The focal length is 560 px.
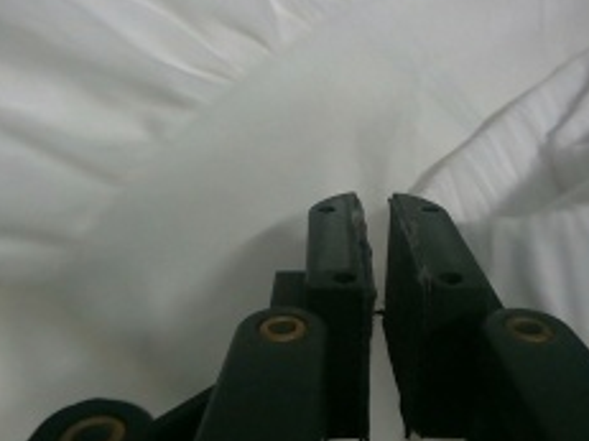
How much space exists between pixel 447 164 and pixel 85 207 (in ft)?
0.371

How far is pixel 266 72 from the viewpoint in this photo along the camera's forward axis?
0.191 meters

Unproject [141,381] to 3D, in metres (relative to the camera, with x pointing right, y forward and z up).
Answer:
(-0.039, 0.142, -0.041)

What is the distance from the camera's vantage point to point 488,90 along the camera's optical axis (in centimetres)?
20.2

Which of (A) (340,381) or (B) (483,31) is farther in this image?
(B) (483,31)

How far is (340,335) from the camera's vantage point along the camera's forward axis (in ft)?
0.262

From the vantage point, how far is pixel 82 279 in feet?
0.506

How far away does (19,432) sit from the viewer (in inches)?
5.36

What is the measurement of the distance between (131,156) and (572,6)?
18.6cm

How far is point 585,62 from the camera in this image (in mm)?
211

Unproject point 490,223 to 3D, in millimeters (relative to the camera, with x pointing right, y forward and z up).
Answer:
(62, 172, -1)

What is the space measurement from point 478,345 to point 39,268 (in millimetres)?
125

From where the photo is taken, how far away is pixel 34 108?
0.576 ft

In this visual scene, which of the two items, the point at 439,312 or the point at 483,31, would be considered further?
the point at 483,31

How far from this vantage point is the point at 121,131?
0.576ft

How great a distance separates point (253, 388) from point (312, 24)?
169 millimetres

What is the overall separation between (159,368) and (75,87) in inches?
3.75

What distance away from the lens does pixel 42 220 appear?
0.522 ft

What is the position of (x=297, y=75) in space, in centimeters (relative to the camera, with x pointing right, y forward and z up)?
(0.1, 19.1, 5.0)

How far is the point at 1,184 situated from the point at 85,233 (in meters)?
0.028

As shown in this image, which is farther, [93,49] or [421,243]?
[93,49]
